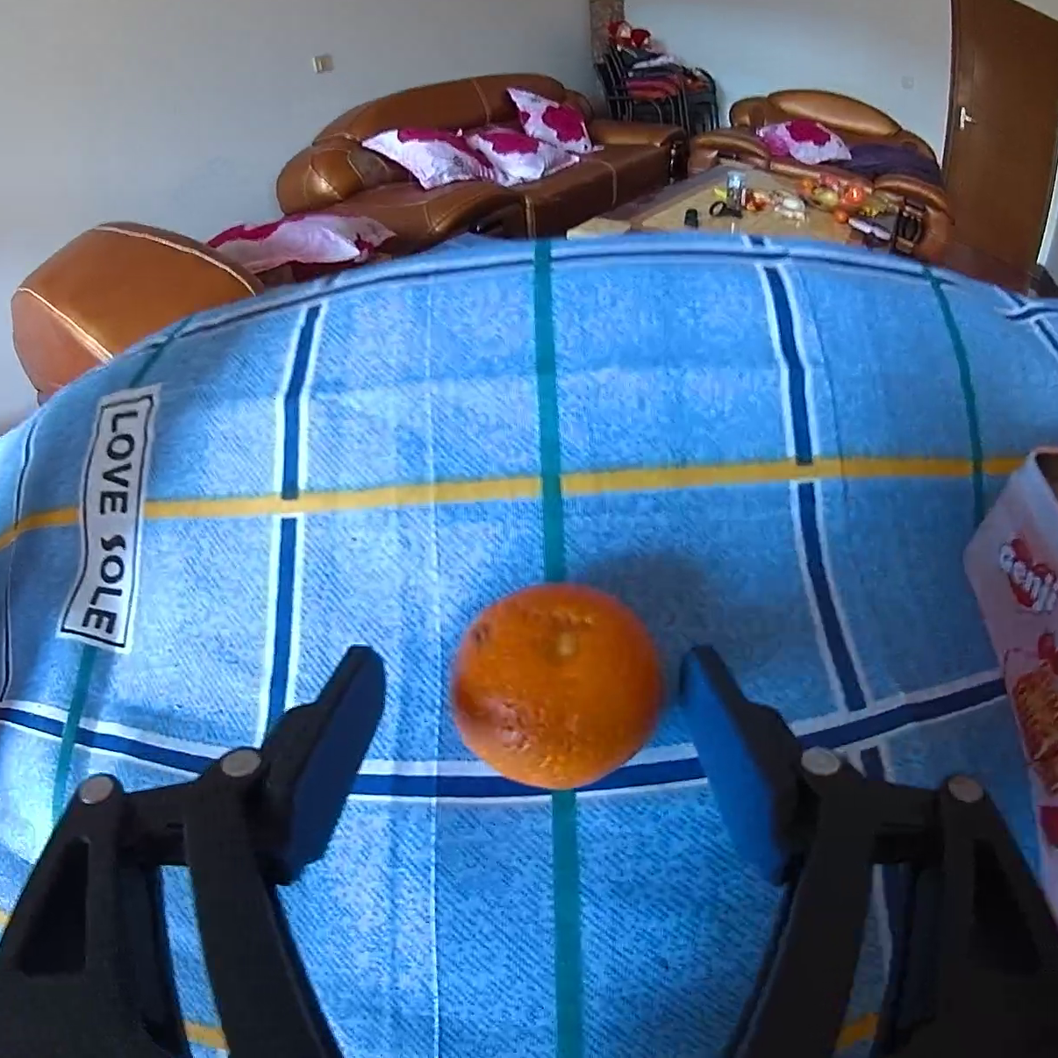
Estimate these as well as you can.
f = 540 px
Which is further off, the orange at 556,675 or the blue checked cloth?
Answer:
The blue checked cloth is deeper.
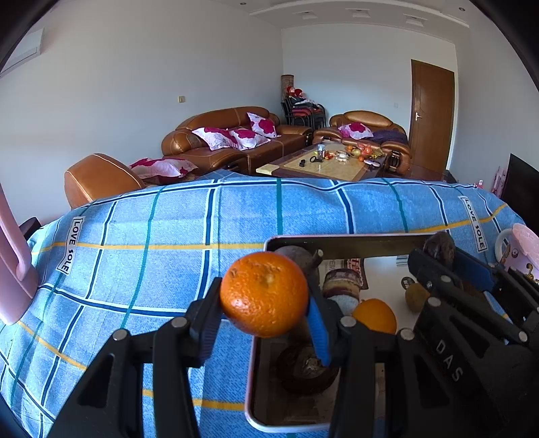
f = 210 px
Which is further off, the blue checked cloth or the metal tray?
Answer:
The blue checked cloth is deeper.
